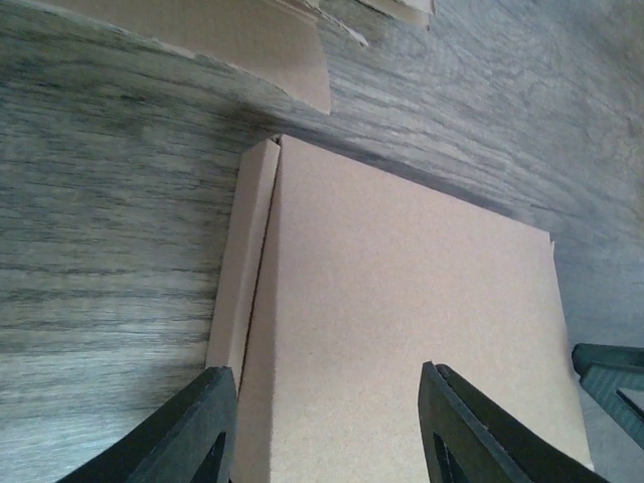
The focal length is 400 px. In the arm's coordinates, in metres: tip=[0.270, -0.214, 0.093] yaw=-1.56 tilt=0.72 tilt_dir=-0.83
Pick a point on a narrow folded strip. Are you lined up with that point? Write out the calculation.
Narrow folded strip: pixel (242, 272)
Going straight down, the gripper lands at: (251, 348)
Offset right in the image ≈ 0.001 m
Offset up in the image ≈ 0.025 m
Image right, in the arm's axes = (cos(yaw), sin(yaw)) = (cos(-1.56), sin(-1.56)) = (0.011, -1.000)
Image up, in the arm's axes = (-sin(yaw), cos(yaw)) = (1.000, 0.011)
Move = offset right * image right + offset up * image up = 0.001 * (0.011, -1.000) + 0.025 * (1.000, 0.011) = (0.025, -0.001) m
Goal = tip + move = (0.270, -0.214) + (0.025, -0.001) = (0.295, -0.215) m
Length of the move = sqrt(0.025^2 + (-0.001)^2) = 0.025 m
Lined up (within 0.02 m)? 0.025 >= 0.02, so no
